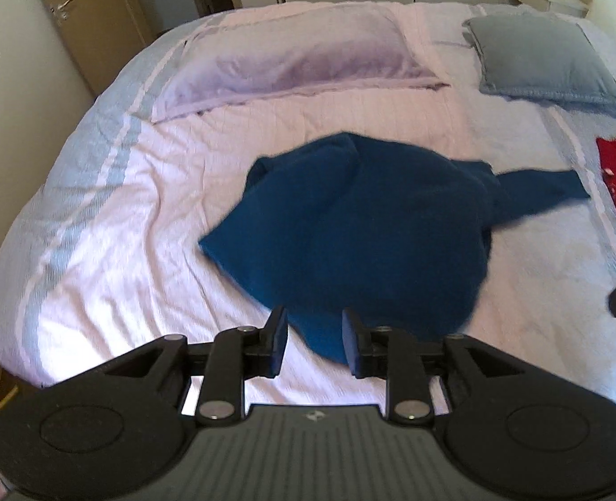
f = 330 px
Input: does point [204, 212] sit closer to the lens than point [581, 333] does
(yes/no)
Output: no
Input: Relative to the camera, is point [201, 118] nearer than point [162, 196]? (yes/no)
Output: no
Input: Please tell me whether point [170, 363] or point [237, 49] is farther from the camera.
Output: point [237, 49]
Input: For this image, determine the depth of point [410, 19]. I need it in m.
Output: 0.925 m
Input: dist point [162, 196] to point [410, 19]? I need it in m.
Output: 0.979 m
